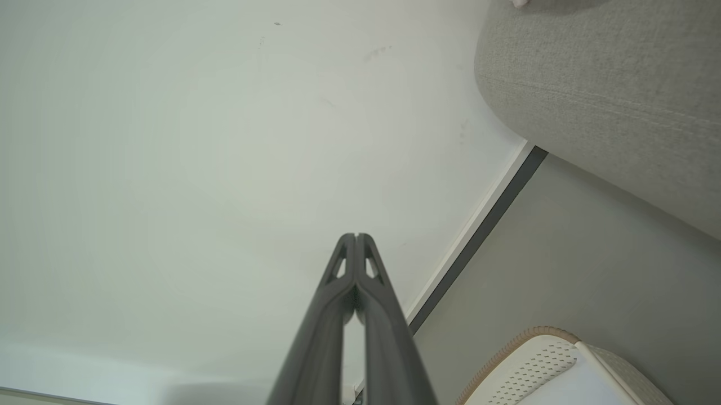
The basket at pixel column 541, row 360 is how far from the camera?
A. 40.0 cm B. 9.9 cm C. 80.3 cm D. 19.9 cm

A

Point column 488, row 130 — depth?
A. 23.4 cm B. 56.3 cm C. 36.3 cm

B

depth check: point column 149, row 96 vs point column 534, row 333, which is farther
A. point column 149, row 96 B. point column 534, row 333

A

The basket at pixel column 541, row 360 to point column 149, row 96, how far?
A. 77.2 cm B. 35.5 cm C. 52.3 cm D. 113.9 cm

A

